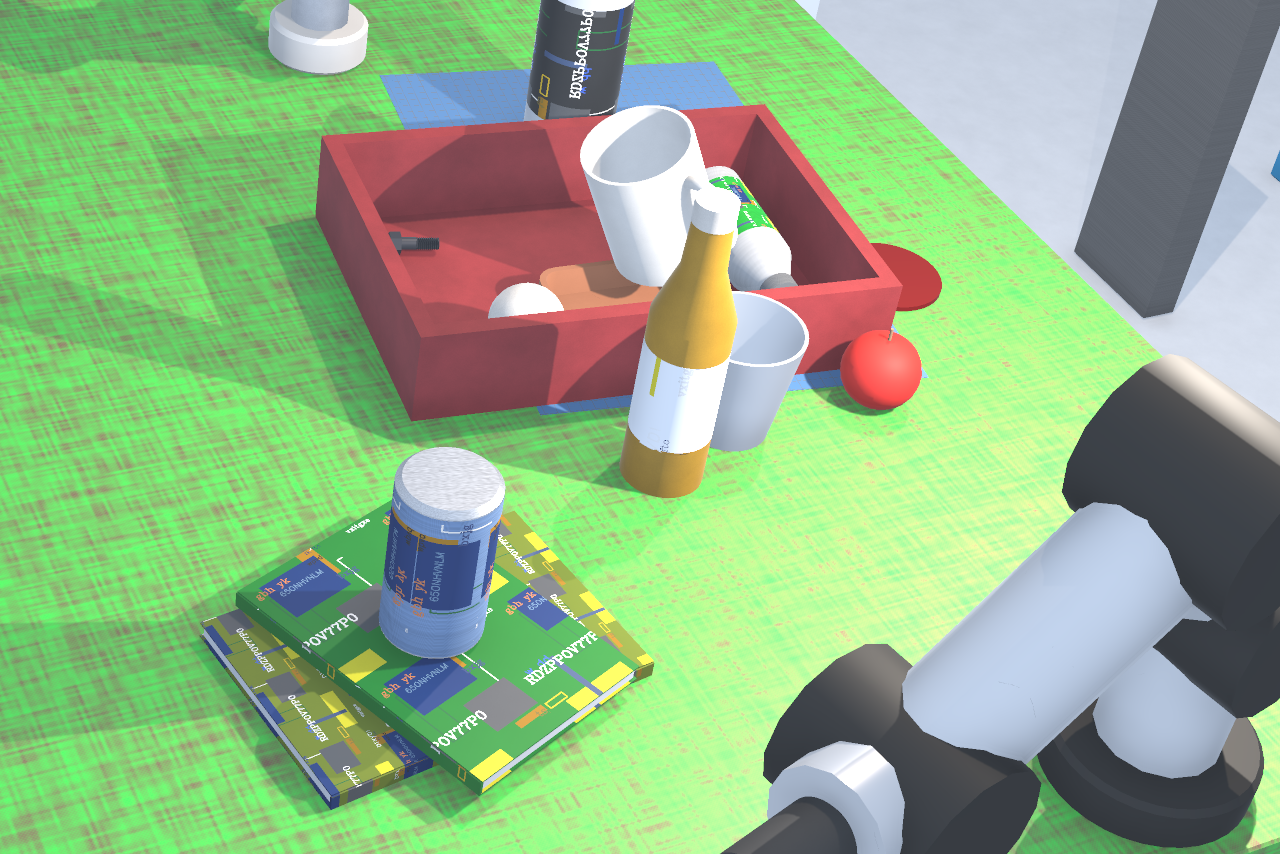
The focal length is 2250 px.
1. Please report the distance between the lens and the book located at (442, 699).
1.36 meters
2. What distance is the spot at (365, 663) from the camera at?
1.38 meters
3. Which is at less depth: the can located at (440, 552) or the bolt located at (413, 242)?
the can
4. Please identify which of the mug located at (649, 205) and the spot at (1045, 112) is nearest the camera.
the mug located at (649, 205)
